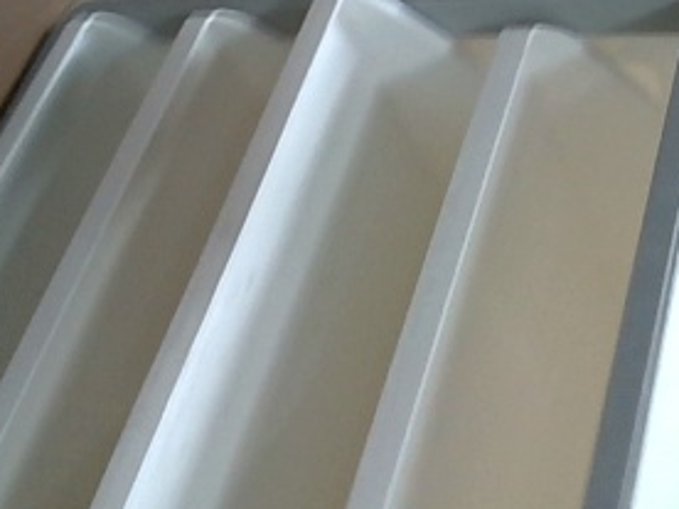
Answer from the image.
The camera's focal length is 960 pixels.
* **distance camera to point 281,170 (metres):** 0.315
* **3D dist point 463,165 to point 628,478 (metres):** 0.116
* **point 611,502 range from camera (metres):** 0.227
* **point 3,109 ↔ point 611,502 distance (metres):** 0.309
